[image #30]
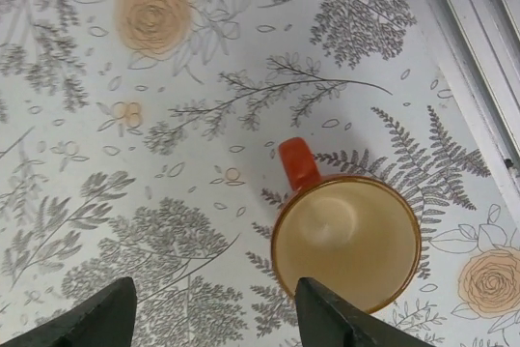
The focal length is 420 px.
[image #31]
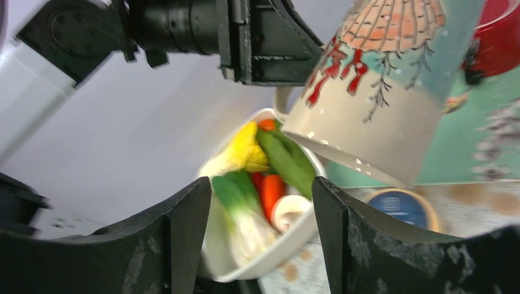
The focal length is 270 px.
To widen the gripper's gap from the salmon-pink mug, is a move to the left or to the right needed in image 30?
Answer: Left.
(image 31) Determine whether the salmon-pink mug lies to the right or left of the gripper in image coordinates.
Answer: Right.
